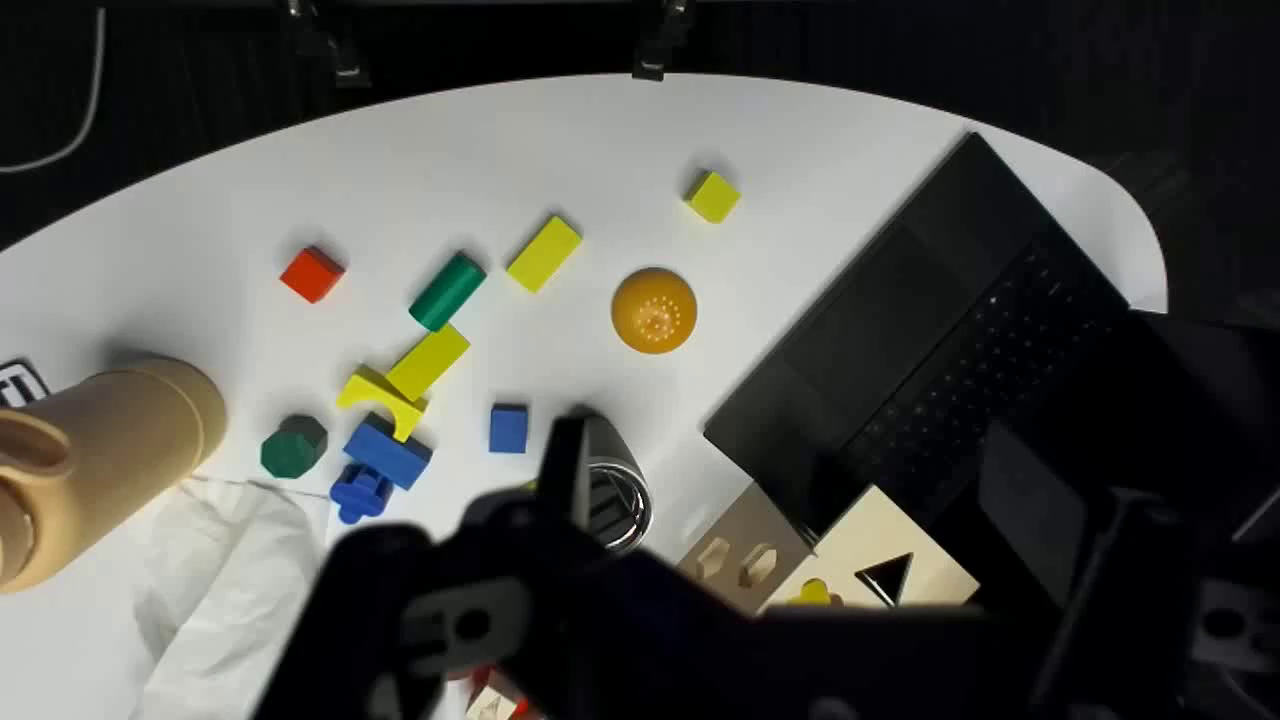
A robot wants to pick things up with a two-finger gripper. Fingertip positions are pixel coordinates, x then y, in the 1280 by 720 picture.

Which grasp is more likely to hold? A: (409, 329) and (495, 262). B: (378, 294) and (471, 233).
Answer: A

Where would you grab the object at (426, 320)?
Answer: [[424, 272], [473, 312]]

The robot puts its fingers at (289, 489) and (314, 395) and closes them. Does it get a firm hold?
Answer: Yes

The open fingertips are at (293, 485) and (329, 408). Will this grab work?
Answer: Yes

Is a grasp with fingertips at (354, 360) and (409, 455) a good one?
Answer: No

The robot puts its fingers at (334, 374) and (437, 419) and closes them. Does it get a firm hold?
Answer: Yes

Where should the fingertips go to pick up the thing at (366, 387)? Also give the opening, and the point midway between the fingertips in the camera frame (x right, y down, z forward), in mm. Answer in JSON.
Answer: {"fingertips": [[343, 420], [446, 457]], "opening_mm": 86, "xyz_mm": [-204, 62, 600]}

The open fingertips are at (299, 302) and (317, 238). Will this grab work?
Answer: Yes

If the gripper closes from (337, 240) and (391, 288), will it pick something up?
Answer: No

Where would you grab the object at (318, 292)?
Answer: [[288, 251], [346, 296]]

